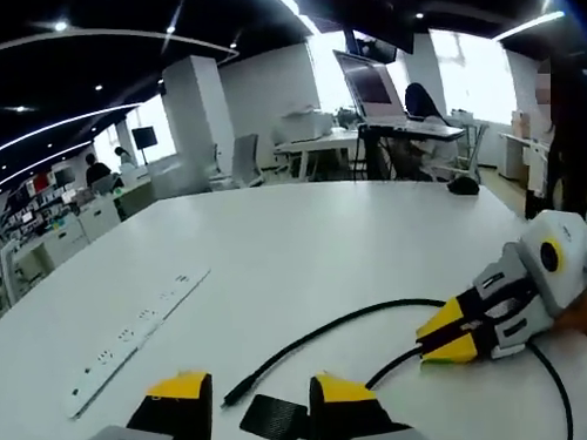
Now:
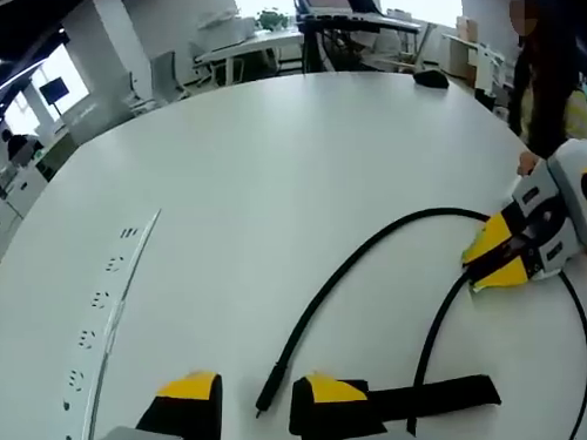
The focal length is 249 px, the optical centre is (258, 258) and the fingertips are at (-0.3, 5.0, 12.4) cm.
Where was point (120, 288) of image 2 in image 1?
[164, 311]
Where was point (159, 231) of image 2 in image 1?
[205, 284]
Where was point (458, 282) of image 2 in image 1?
[405, 355]
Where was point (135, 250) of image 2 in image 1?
[184, 291]
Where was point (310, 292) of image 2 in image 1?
[290, 342]
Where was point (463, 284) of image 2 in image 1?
[410, 357]
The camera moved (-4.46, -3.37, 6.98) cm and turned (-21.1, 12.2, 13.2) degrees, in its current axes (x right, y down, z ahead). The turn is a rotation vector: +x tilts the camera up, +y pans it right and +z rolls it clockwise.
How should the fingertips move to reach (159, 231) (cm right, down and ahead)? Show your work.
Match in image 1: (205, 284)
Lens distortion: too large to triangulate
Estimated depth ≈ 24.7 cm
Right of the camera ≈ -10.5 cm
Down from the camera ≈ -2.8 cm
From the fingertips = (right, down, depth) − fingertips = (-10.5, -2.8, 24.7) − (-0.3, 5.0, 12.4) = (-10.2, -7.8, 12.3) cm
Between the fingers? no
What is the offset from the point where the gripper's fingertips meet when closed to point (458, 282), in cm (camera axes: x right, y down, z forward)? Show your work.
Match in image 1: (405, 355)
Lens distortion: too large to triangulate
Estimated depth ≈ 13.0 cm
Right of the camera ≈ 13.9 cm
Down from the camera ≈ 1.7 cm
From the fingertips = (right, down, depth) − fingertips = (13.9, 1.7, 13.0) − (-0.3, 5.0, 12.4) = (14.2, -3.3, 0.6) cm
Between the fingers? no
